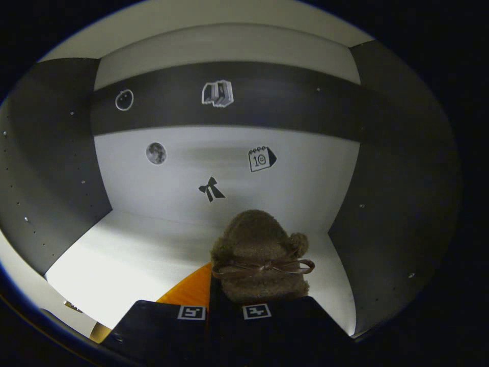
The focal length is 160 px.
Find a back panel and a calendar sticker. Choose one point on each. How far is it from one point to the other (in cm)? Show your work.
Back panel: pixel (301, 188), depth ~ 24.0 cm
Calendar sticker: pixel (262, 158), depth ~ 22.9 cm
Gap in the image plane ~ 8.4 cm
Depth gap = 24.0 - 22.9 = 1.1 cm
Straight-line distance = sqrt(gap in the image plane**2 + depth gap**2) = sqrt(8.4**2 + 1.1**2) = 8.5 cm
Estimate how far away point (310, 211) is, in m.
0.256
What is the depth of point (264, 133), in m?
0.211
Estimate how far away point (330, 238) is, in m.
0.251
